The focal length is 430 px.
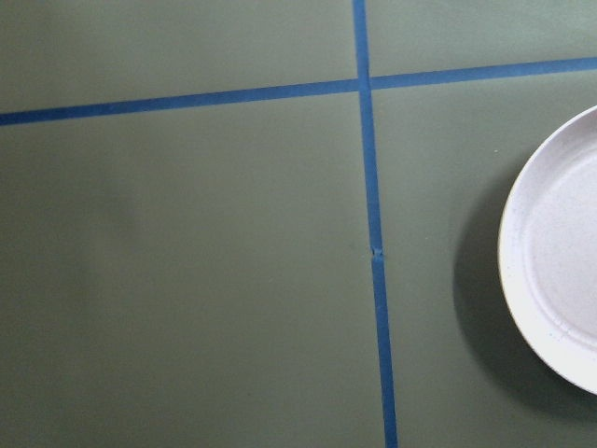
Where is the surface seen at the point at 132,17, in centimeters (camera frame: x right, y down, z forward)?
(-13.1, -16.6, 34.3)

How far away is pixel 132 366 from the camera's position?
1.154 ft

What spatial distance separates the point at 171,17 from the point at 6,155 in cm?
17.4

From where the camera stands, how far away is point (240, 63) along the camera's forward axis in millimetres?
341

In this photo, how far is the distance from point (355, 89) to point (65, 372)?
32.7cm

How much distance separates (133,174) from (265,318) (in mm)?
156

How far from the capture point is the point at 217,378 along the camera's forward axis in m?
0.35

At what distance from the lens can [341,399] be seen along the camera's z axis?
0.35 meters

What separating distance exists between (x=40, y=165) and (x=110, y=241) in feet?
0.27

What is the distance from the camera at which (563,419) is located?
34.1 centimetres

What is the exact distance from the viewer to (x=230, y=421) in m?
0.35

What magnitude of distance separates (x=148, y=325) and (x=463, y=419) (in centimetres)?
26.2

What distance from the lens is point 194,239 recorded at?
347 millimetres

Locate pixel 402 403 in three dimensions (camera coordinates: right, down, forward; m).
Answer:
(0.082, 0.141, 0.345)

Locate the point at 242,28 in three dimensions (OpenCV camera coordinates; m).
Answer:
(-0.044, -0.155, 0.340)

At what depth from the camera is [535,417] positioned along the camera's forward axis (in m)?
0.34

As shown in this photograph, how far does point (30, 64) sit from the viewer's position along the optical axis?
0.35m

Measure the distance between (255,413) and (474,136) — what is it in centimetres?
27.9
